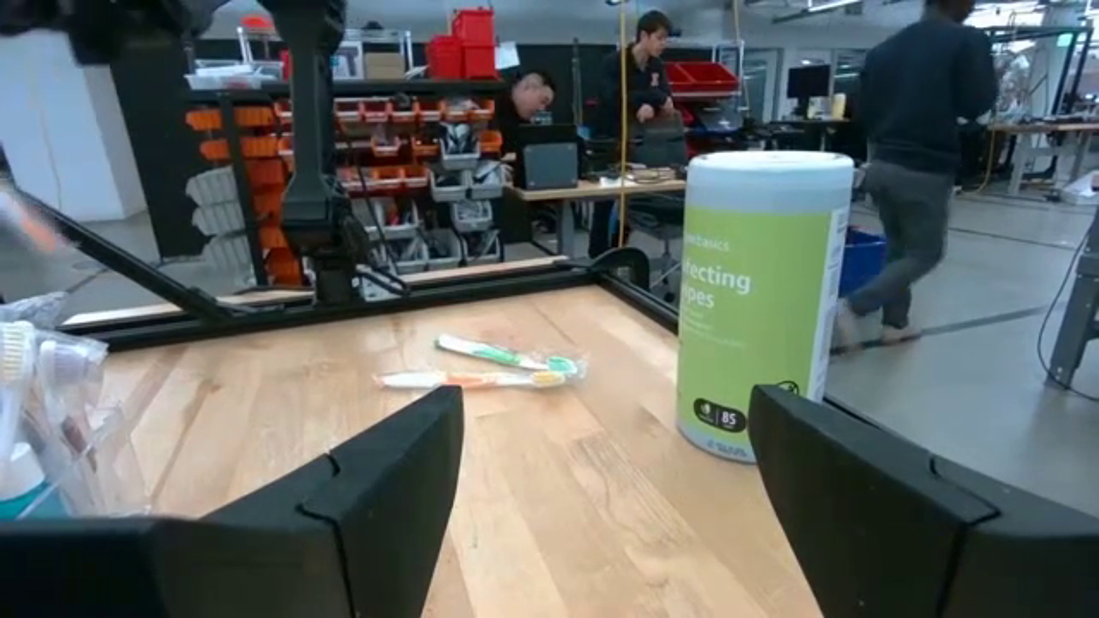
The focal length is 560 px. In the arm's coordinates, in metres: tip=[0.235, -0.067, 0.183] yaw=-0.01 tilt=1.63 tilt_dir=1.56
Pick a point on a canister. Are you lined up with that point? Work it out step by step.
Canister: pixel (766, 309)
Spot straight below the gripper: below the picture
Error right in the picture ≈ 0.128 m
Error up in the picture ≈ 0.246 m
Picture right, in the arm's axes = (cos(yaw), sin(yaw)) = (cos(-0.01), sin(-0.01)) = (1.000, -0.010)
Picture up, in the arm's axes = (-sin(yaw), cos(yaw)) = (0.010, 1.000)
Move = error right · picture right + error up · picture up = 0.128 · (1.000, -0.010) + 0.246 · (0.010, 1.000) = (0.130, 0.245) m
New position = tip + move = (0.235, -0.067) + (0.130, 0.245) = (0.365, 0.178) m
Distance to move = √(0.130² + 0.245²) = 0.277 m
Lined up (within 0.02 m)? 0.277 ≥ 0.02, so no
